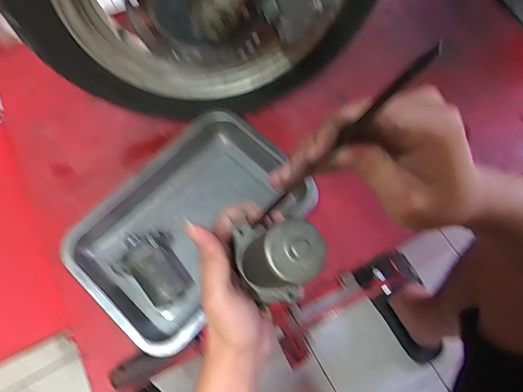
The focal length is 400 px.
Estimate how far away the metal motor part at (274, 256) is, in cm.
32.6
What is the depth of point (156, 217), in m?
0.53
